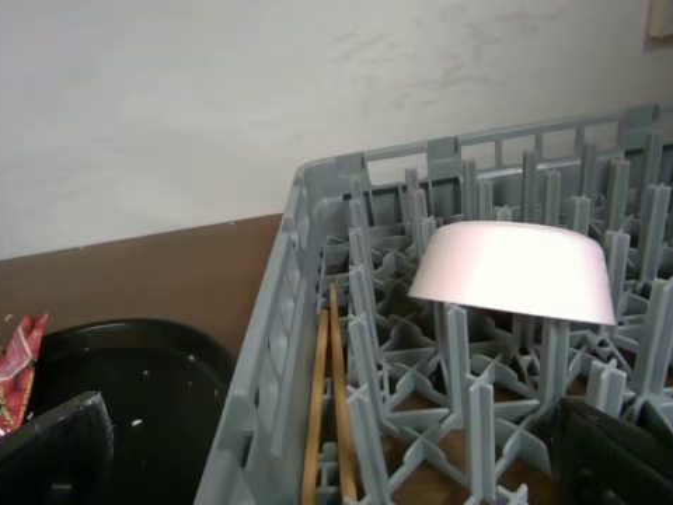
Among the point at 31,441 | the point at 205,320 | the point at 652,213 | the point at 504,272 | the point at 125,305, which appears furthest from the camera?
the point at 125,305

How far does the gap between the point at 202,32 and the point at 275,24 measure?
0.289 feet

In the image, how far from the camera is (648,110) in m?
0.429

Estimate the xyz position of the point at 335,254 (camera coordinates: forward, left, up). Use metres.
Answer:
(0.483, 0.001, -0.002)

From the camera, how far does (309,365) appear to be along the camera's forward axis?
31.7 centimetres

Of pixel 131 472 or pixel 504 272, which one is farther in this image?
pixel 131 472

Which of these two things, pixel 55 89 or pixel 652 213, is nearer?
pixel 652 213

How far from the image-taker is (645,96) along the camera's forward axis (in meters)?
0.573

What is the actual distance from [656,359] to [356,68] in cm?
43.8

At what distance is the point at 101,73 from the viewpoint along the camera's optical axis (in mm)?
553

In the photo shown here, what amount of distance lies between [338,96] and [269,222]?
0.189 m

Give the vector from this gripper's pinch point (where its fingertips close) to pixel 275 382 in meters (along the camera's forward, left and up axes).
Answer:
(0.153, 0.030, -0.036)

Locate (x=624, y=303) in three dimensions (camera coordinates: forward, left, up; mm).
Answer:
(340, -212, -38)

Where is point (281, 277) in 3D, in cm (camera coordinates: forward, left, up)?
(29.8, 3.7, -1.6)

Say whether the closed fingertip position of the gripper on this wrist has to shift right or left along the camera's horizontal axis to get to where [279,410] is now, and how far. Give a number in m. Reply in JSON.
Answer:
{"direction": "left", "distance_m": 0.027}

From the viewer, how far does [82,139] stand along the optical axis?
59.2 cm

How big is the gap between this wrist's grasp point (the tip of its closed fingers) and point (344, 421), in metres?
0.197

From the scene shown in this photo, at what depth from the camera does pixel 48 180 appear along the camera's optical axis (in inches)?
24.36

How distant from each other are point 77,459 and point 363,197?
43.0 cm

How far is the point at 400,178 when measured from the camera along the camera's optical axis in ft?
1.657

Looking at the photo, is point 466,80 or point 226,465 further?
point 466,80

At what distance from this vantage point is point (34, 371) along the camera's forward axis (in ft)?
1.296

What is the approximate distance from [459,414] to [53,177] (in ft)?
2.007

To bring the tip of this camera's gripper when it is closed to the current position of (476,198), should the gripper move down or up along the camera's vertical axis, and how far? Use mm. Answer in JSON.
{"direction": "up", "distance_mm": 88}

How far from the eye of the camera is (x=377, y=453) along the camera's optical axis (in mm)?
224

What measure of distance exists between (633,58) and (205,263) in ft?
1.879

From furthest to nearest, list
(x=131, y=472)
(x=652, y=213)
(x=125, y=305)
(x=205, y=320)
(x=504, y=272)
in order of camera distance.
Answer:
(x=125, y=305) > (x=205, y=320) > (x=652, y=213) > (x=131, y=472) > (x=504, y=272)
